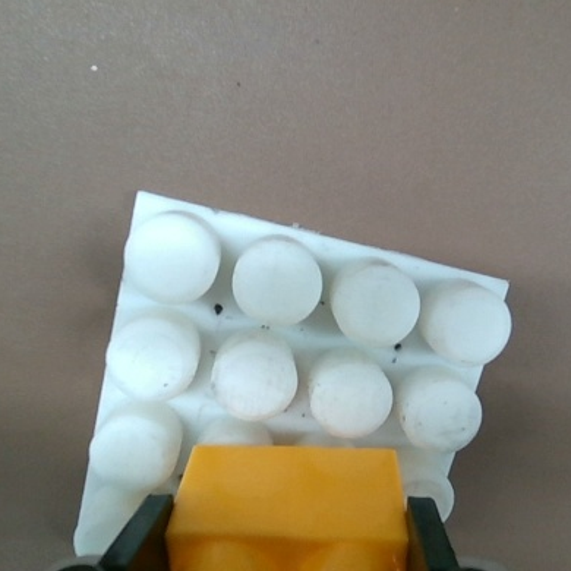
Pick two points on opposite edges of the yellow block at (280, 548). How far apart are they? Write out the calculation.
Real size ≈ 5.9 cm
Edge pixels: (167, 547), (404, 551)
Size in pixels = √((404 - 167)² + (551 - 547)²) = 237 px
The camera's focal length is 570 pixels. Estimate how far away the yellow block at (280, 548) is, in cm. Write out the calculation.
Distance = focal length · real size / size in pixels = 570 · 5.9 / 237 = 14.2 cm
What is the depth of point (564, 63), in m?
0.19
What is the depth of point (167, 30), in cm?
17.4
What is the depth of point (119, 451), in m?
0.18
